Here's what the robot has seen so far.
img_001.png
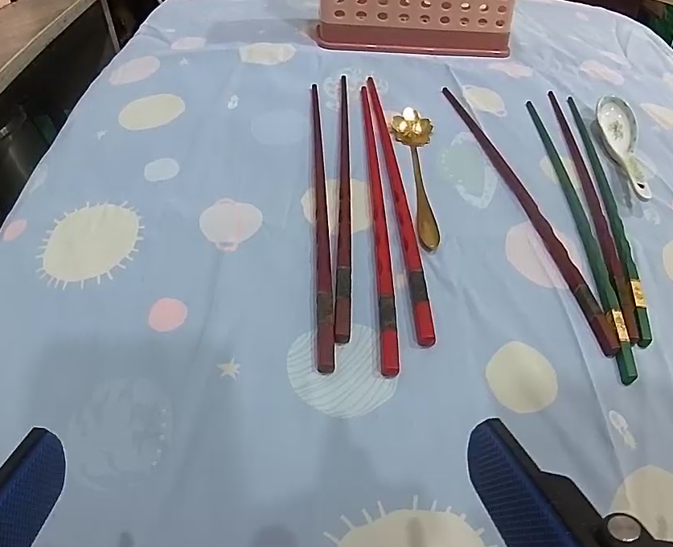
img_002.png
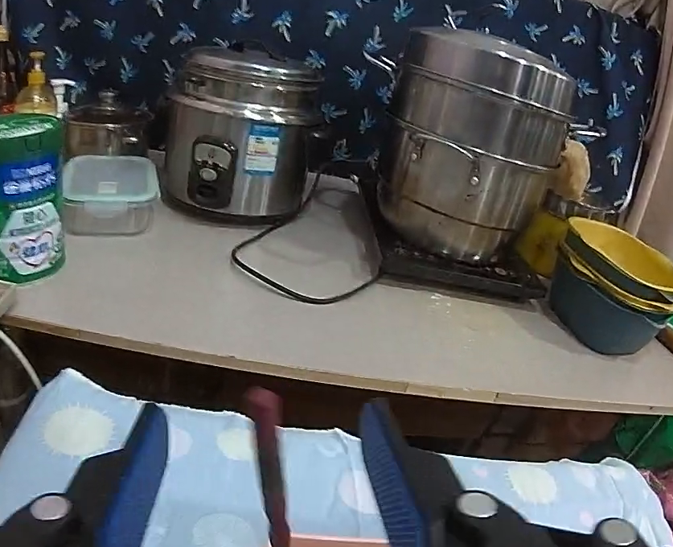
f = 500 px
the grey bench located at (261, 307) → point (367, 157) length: 572 millimetres
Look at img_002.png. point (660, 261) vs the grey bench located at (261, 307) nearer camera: The grey bench located at (261, 307)
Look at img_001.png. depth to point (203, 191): 285 millimetres
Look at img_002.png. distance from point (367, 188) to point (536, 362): 490 millimetres
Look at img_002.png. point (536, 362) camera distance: 629 millimetres
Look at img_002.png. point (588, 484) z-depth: 475 millimetres
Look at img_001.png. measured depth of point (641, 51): 478 millimetres
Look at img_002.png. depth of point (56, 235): 527 millimetres
